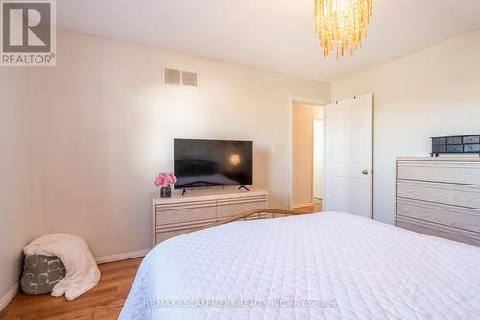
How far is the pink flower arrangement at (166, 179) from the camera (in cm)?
232.0
